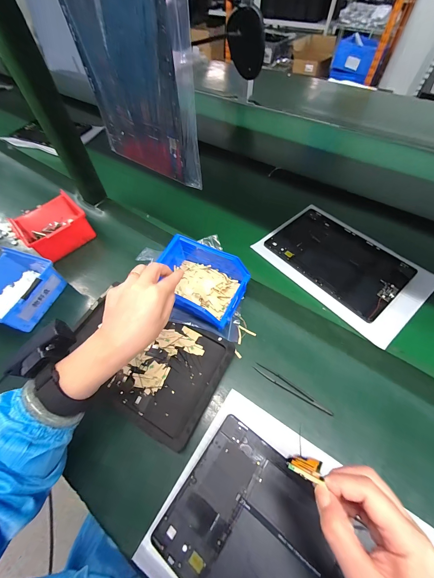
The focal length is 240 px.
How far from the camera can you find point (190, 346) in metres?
0.369

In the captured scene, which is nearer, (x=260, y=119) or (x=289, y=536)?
(x=289, y=536)

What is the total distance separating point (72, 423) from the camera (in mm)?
259

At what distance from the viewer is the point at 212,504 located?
11.09 inches

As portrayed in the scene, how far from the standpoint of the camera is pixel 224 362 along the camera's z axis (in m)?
0.346

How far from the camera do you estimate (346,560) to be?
16.6cm

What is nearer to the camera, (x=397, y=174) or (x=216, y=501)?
(x=216, y=501)

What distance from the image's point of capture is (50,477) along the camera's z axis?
253 mm

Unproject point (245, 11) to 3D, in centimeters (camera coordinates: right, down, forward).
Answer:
(8.1, -80.9, 68.0)

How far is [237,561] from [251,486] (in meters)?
0.064

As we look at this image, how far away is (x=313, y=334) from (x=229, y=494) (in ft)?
0.777

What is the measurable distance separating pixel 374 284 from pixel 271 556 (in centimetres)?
41.4

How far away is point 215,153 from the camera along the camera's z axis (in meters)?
0.731

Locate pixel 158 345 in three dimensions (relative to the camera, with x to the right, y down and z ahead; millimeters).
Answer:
(-90, 88, 368)

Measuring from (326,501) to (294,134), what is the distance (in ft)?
3.361

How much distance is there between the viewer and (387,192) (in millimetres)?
739

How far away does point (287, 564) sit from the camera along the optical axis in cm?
25.4

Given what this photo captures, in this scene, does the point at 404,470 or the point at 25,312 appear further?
the point at 25,312

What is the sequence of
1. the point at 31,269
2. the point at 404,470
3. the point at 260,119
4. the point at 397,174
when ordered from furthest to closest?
the point at 260,119 > the point at 397,174 > the point at 31,269 > the point at 404,470

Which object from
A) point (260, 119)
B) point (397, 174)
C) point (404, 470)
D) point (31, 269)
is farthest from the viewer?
point (260, 119)

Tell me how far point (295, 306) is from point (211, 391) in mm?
195

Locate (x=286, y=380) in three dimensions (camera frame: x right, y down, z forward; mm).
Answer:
(99, 130, 343)

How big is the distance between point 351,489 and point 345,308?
0.284 metres
